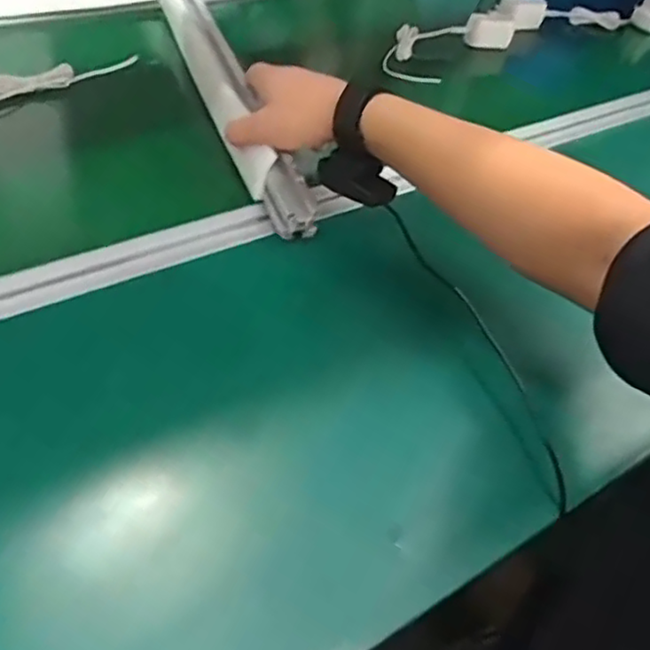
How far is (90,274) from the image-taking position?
50.6 centimetres

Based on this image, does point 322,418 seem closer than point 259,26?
Yes

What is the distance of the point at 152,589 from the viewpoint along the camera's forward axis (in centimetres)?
47.9

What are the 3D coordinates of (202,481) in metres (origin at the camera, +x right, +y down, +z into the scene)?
(-0.088, 0.110, 0.505)

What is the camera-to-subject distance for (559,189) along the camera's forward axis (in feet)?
1.568

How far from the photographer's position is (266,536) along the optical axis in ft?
1.651

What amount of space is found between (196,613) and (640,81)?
975 millimetres

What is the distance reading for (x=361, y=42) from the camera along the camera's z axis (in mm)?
1663

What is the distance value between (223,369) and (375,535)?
158 millimetres

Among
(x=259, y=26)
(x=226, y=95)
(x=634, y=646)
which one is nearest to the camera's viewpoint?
(x=634, y=646)

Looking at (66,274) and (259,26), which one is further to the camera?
(259,26)

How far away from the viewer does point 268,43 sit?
174.5 centimetres

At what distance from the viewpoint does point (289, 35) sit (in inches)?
67.40

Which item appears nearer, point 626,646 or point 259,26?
point 626,646

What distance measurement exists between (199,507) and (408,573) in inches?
5.94

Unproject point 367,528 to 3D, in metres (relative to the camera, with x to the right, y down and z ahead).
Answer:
(0.029, 0.140, 0.505)

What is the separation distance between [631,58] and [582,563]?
82.7 centimetres

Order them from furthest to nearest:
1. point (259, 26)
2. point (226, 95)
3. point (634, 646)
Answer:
point (259, 26)
point (226, 95)
point (634, 646)

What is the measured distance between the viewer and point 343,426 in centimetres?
51.4

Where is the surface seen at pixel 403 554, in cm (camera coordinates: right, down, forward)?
(5.3, 15.6, 49.8)

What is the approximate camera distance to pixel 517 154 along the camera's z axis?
1.628 ft

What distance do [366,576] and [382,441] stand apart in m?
0.091

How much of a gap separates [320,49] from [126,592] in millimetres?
1549
